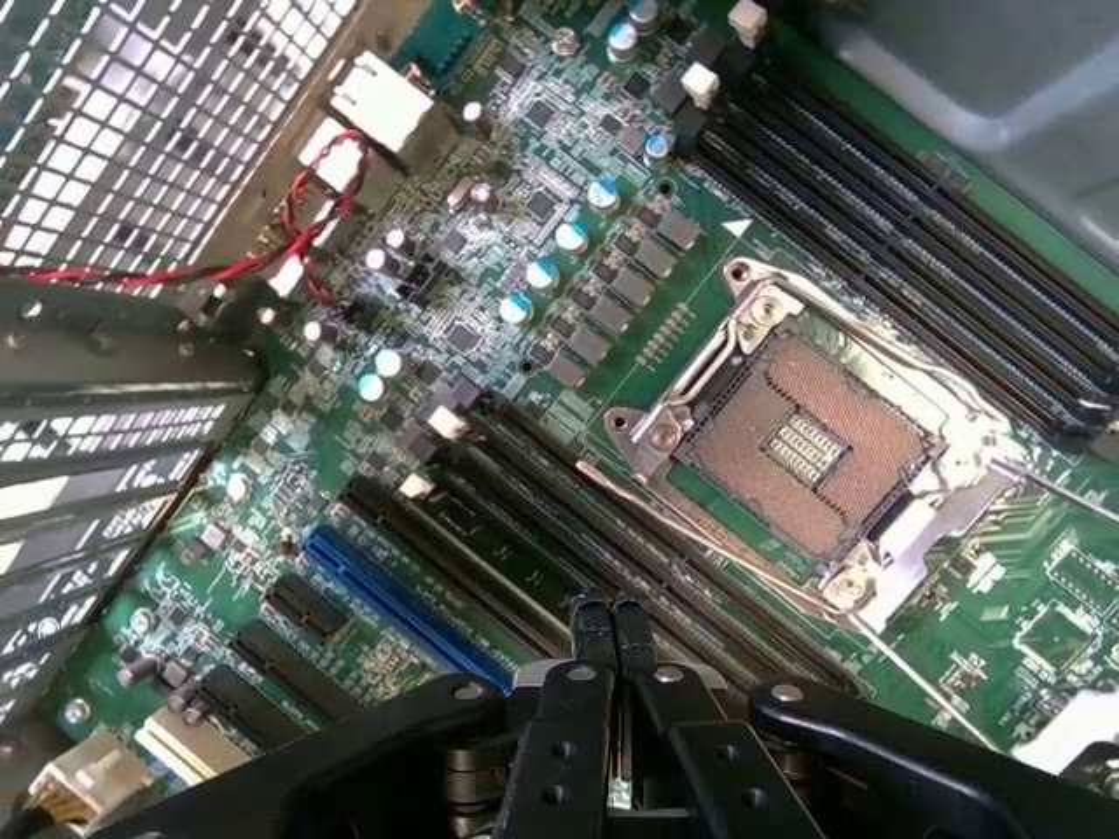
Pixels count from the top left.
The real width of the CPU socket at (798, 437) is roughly 6.1 cm.
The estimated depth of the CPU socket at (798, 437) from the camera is 20.1 cm.
